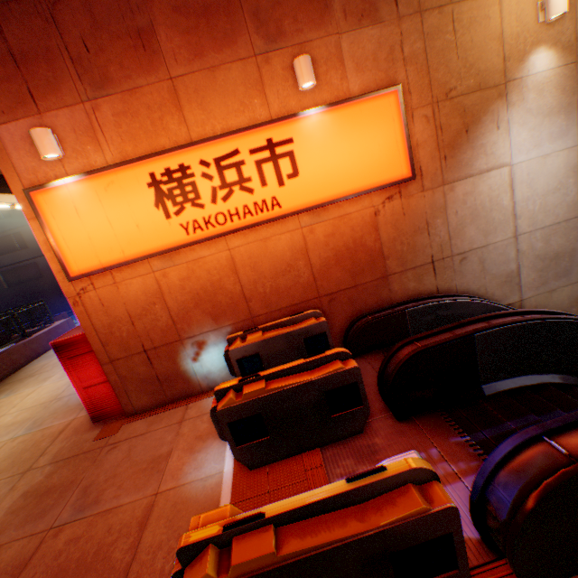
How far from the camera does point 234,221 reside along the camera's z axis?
5.38 m

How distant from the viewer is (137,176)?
502 centimetres

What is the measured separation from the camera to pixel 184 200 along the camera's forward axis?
17.1ft

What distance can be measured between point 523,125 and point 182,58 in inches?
258

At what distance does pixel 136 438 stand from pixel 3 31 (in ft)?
23.2

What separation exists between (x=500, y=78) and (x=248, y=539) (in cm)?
801

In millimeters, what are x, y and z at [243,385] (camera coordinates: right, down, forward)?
(-619, 1305, 3922)

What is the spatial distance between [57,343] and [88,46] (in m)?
5.39

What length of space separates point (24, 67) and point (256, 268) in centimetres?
492

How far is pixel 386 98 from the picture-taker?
5.19m

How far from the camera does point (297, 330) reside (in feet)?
18.1

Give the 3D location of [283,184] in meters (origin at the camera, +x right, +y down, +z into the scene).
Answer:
(-0.11, -1.92, 5.33)

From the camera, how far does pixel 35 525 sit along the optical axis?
13.6 ft

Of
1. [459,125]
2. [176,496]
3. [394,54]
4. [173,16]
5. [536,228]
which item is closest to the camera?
[176,496]

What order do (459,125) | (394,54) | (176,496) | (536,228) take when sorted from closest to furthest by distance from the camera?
(176,496) → (394,54) → (459,125) → (536,228)

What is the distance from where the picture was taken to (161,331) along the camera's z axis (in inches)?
233

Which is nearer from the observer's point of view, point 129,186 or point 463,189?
point 129,186

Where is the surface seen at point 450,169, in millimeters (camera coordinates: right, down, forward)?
(3238, -2404, 5805)

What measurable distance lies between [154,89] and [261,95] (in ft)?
5.93

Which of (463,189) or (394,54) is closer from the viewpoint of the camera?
(394,54)

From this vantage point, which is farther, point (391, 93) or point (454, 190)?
point (454, 190)

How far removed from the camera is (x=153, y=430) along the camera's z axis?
553 centimetres

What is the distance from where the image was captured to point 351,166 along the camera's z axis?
5.39 metres
